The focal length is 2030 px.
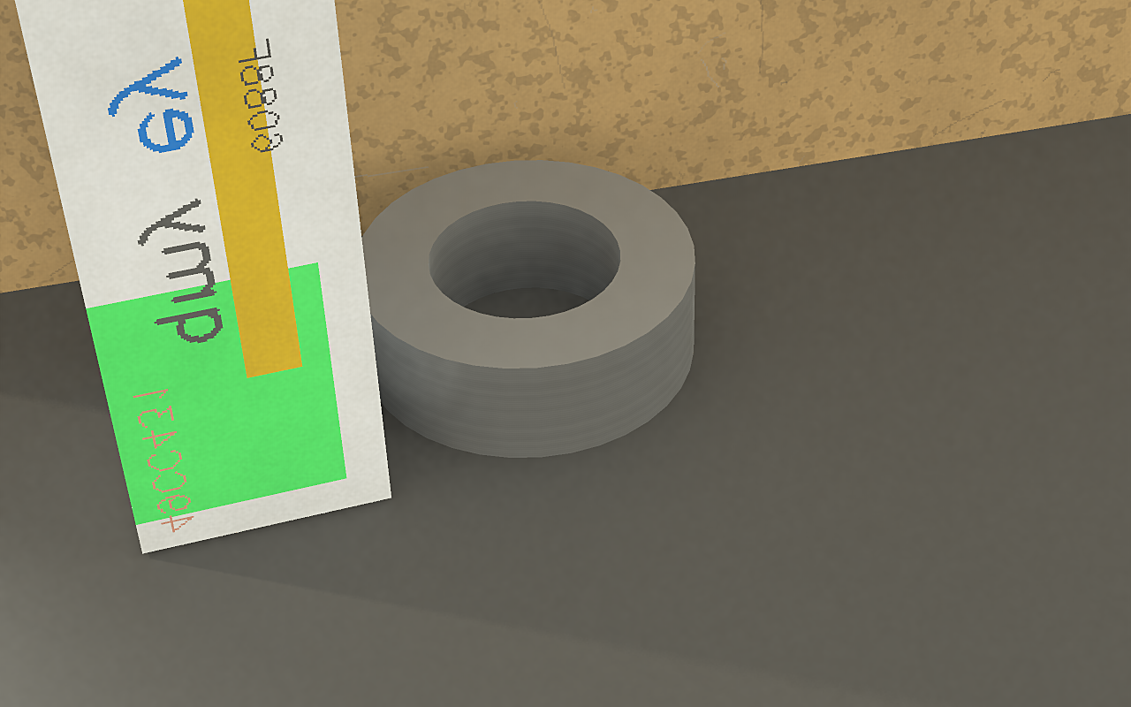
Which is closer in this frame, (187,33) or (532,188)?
(187,33)

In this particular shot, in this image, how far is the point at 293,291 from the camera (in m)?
0.29

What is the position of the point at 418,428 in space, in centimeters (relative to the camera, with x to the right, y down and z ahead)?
(-2.4, 1.2, 33.2)

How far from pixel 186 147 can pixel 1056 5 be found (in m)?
0.18

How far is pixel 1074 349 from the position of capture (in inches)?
13.55

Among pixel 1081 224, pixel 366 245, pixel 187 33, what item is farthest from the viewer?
pixel 1081 224

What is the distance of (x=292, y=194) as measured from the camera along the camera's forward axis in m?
0.28

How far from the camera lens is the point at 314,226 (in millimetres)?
283

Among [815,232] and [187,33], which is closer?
[187,33]

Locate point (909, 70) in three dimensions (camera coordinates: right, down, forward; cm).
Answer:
(6.4, -5.3, 37.9)

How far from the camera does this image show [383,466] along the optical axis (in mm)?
315

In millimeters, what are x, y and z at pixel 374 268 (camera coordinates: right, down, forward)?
(-32, -14, 336)

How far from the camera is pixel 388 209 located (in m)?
0.35

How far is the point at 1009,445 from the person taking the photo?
326mm

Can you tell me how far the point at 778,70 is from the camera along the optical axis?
37.2 cm

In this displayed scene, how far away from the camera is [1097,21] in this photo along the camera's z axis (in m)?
0.38

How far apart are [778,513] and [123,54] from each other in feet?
0.41

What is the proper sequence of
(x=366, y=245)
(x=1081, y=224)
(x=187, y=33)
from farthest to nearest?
(x=1081, y=224) → (x=366, y=245) → (x=187, y=33)

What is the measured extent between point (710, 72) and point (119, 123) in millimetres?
137

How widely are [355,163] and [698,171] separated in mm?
66

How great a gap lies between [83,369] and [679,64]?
0.12 meters

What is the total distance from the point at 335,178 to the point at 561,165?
84mm
